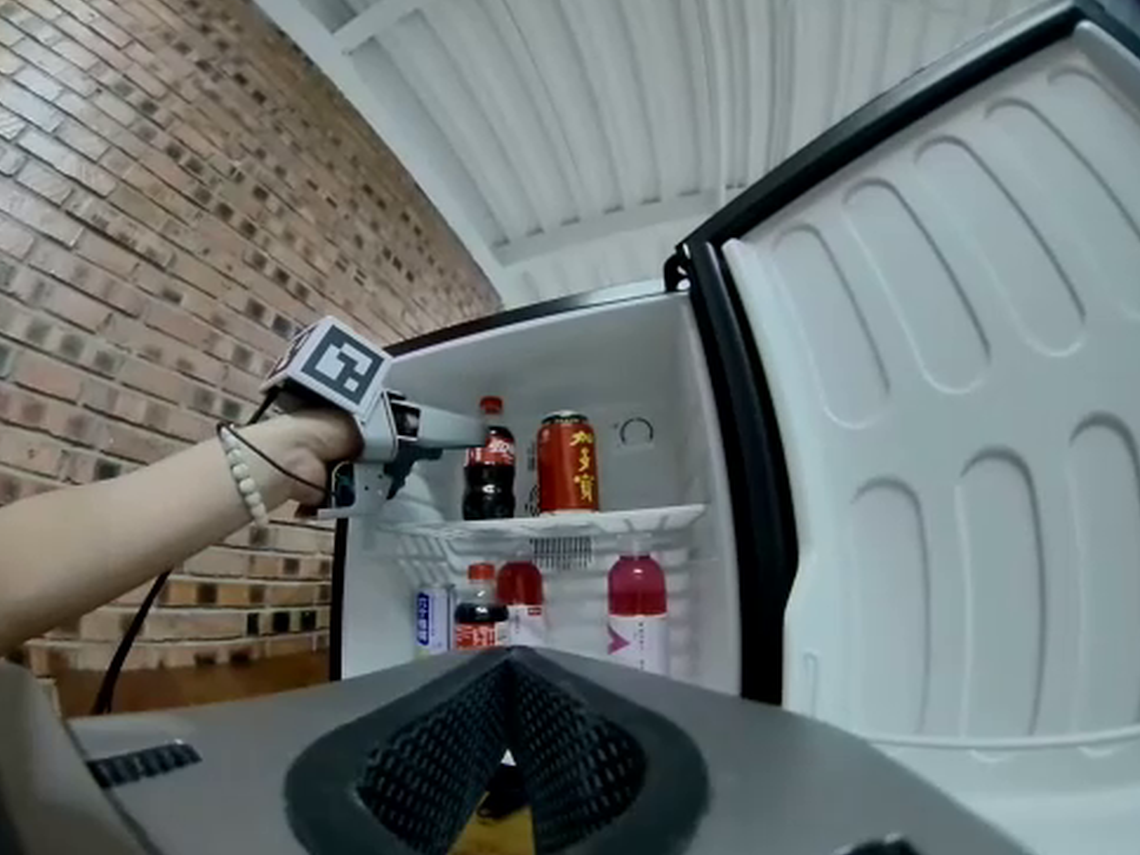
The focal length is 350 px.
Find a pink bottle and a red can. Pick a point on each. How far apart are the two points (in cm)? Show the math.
Pink bottle: at (634, 582), depth ≈ 35.7 cm
Red can: at (566, 441), depth ≈ 37.0 cm
Offset in the image plane ≈ 16.5 cm
Depth offset = 37.0 - 35.7 = 1.3 cm
Straight-line distance = √(offset in the image plane² + depth offset²) = √(16.5² + 1.3²) = 16.6 cm
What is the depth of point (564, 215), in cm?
172.3
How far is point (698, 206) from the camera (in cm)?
150.8
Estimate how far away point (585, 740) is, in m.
0.072
